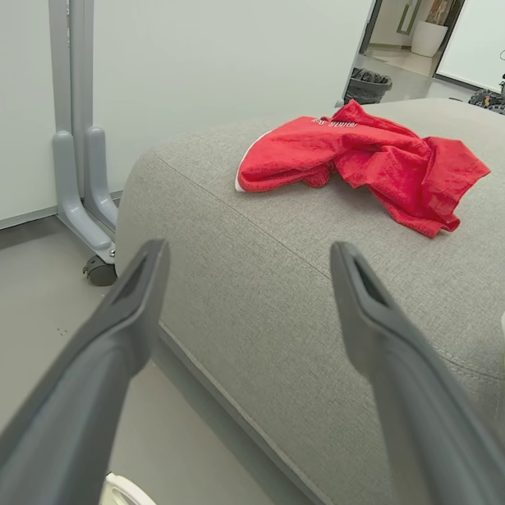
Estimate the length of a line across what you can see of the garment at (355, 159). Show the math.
Real size ≈ 22.2 cm
Edges: (261, 136), (469, 187)
Apparent size = √((469 - 261)² + (187 - 136)²) = 214 px
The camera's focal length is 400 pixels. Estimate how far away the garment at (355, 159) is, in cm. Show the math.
Distance from the camera = focal length × real size / apparent size = 400 × 22.2 / 214 = 41.5 cm
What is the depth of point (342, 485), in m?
0.39
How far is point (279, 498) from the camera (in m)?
0.52
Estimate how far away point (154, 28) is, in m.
0.79
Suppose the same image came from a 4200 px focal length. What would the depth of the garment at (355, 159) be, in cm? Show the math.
Distance from the camera = focal length × real size / apparent size = 4200 × 22.2 / 214 = 435.7 cm
